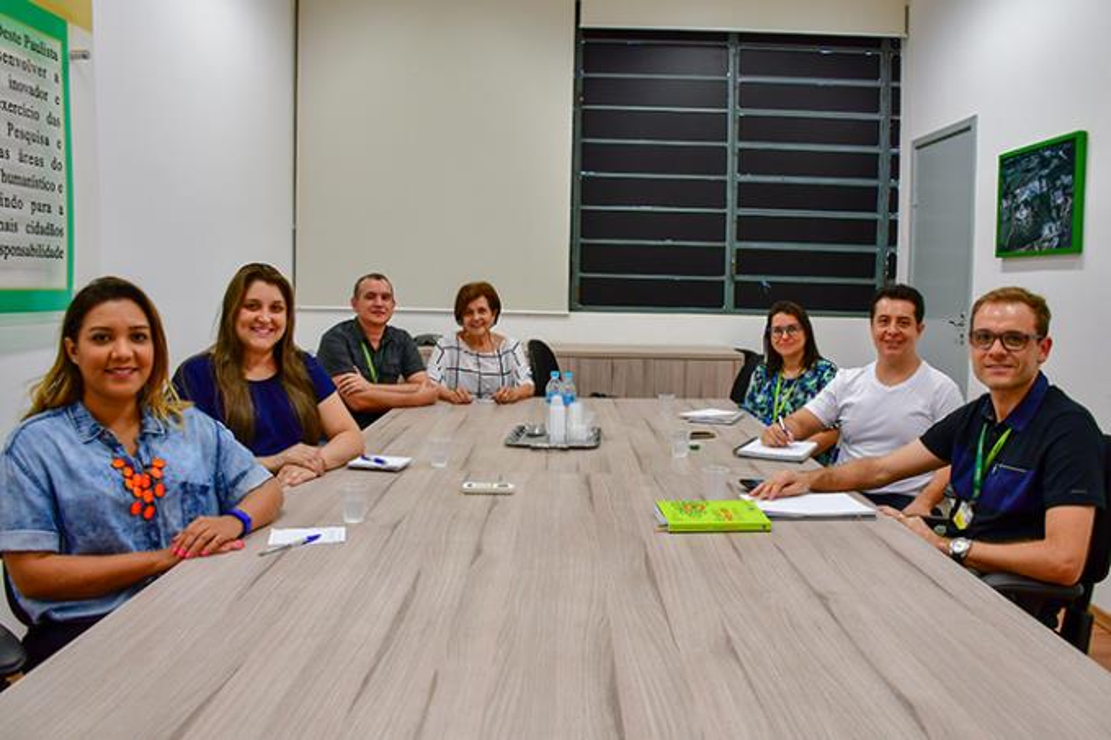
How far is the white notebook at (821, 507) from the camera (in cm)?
217.8
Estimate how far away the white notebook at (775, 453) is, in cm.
293.0
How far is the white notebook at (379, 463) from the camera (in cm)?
262.7
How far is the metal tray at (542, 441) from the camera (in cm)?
313.5
